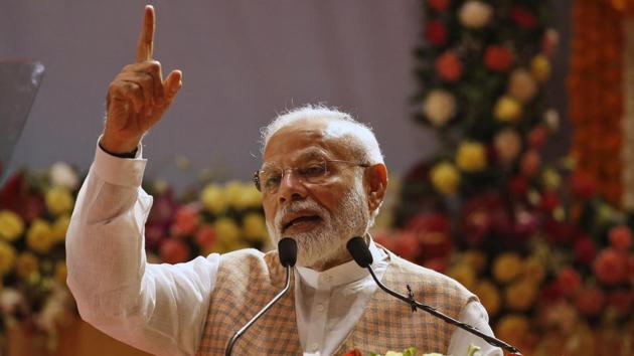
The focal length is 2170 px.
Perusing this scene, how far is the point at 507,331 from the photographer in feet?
40.2

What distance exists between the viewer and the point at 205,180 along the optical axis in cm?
1335

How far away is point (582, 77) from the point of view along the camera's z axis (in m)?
14.5

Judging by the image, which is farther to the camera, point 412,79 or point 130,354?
point 412,79

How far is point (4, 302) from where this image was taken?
11.3 meters

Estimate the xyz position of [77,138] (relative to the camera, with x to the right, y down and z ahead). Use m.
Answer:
(-1.47, -0.24, 13.36)

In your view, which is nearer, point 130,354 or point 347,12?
point 130,354

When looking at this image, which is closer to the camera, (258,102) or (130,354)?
(130,354)

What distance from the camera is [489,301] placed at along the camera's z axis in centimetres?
1223

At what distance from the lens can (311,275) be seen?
7508mm

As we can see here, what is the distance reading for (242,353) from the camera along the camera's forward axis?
23.3 ft

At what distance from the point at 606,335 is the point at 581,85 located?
225cm

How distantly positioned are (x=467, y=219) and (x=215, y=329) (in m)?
5.82

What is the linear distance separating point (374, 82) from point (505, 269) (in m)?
2.42

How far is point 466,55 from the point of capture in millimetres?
13648

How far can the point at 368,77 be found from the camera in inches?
563

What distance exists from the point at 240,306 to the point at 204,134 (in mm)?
6601

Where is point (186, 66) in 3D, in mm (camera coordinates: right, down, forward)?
(-828, -706, 13781)

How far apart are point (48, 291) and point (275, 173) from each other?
14.8 feet

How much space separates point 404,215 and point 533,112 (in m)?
1.05

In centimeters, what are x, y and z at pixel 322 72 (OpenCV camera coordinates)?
(4, -69, 1420)
